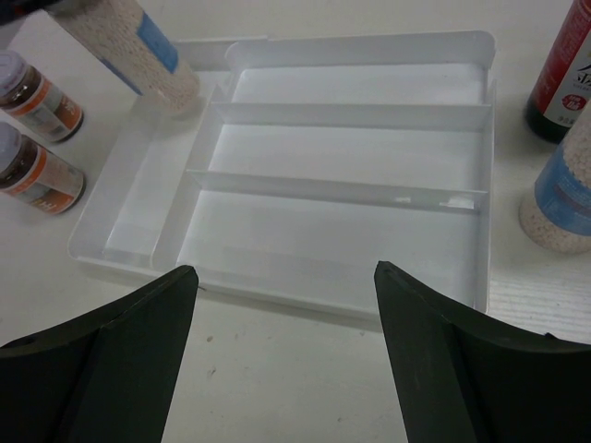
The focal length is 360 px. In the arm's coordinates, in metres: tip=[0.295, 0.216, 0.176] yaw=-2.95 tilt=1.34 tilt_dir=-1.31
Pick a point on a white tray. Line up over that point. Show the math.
White tray: pixel (333, 156)
Where the gripper would land: (345, 334)
Offset right in the picture ~ 0.001 m
Offset up in the picture ~ 0.164 m
Picture right, in the arm's axes = (cos(yaw), sin(yaw)) = (cos(-2.95), sin(-2.95)) = (-0.982, -0.190)
Picture up, in the arm's axes = (-sin(yaw), cos(yaw)) = (0.190, -0.982)
Move = offset right * picture right + offset up * picture up = 0.001 * (-0.982, -0.190) + 0.164 * (0.190, -0.982) = (0.030, -0.161) m
Target = tip + move = (0.295, 0.216) + (0.030, -0.161) = (0.325, 0.055) m
Length of the move = sqrt(0.030**2 + (-0.161)**2) = 0.164 m
Already lined up (within 0.02 m)? 0.164 >= 0.02, so no
